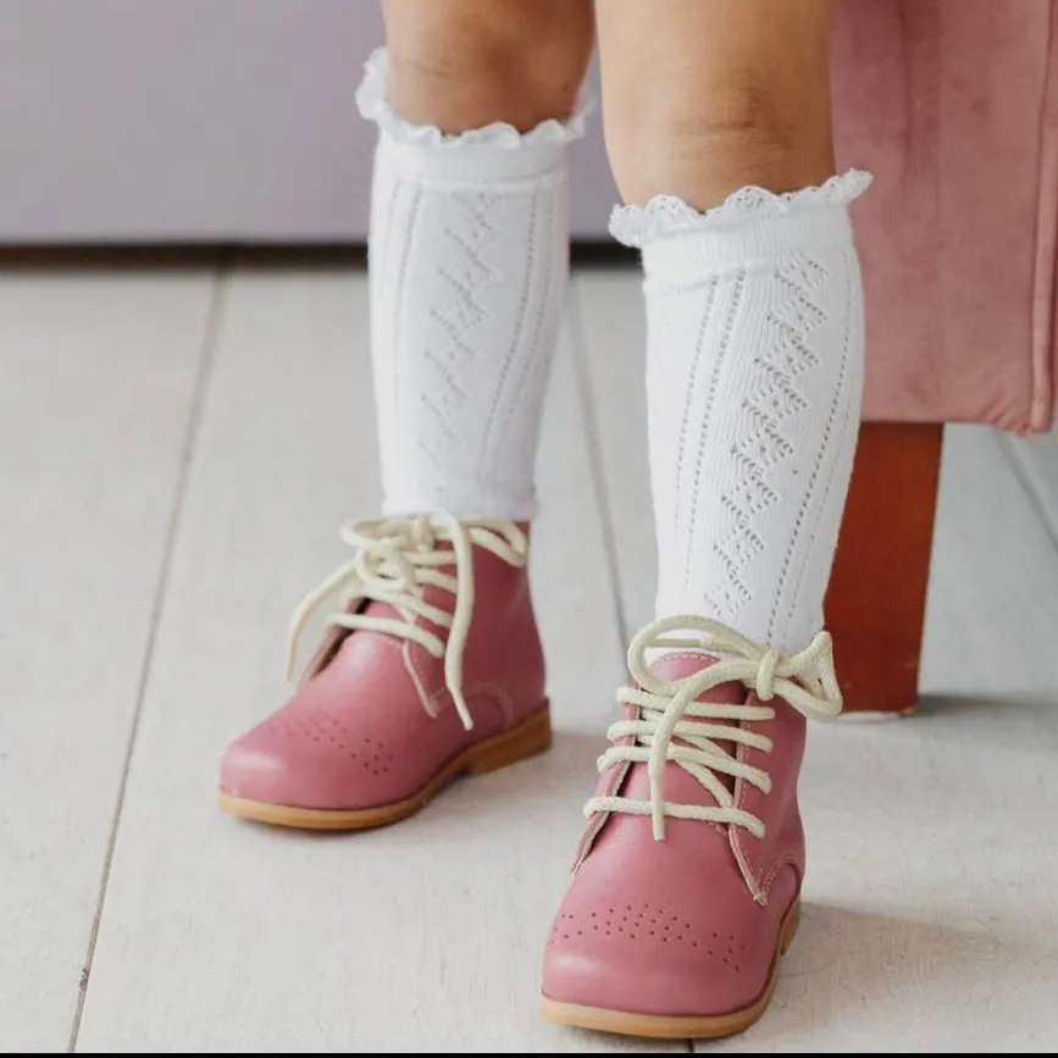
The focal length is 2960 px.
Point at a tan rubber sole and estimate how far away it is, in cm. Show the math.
Position in the image: (406, 807)
Endpoints: (231, 815), (552, 738)
Apparent size = sqrt((552 - 231)^2 + (815 - 738)^2) = 330 px
Actual size ≈ 9.8 cm
Distance = focal length * actual size / apparent size = 2960 * 9.8 / 330 = 87.9 cm
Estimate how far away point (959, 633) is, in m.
1.01
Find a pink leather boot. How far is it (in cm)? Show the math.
Position in the image: (691, 840)
Endpoints: (637, 1034), (744, 638)
Apparent size = sqrt((744 - 637)^2 + (1034 - 638)^2) = 410 px
Actual size ≈ 10.7 cm
Distance = focal length * actual size / apparent size = 2960 * 10.7 / 410 = 77.2 cm
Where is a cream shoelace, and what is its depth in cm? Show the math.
Position in the image: (707, 720)
Endpoints: (586, 814), (827, 632)
Apparent size = sqrt((827 - 586)^2 + (814 - 632)^2) = 302 px
Actual size ≈ 8.0 cm
Distance = focal length * actual size / apparent size = 2960 * 8.0 / 302 = 78.4 cm
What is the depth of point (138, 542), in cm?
107.8
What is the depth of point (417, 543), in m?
0.89
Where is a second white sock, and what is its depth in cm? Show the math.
Position in the image: (751, 398)
Endpoints: (751, 188), (751, 637)
Apparent size = 637 - 188 = 449 px
Actual size ≈ 12.0 cm
Distance = focal length * actual size / apparent size = 2960 * 12.0 / 449 = 79.1 cm
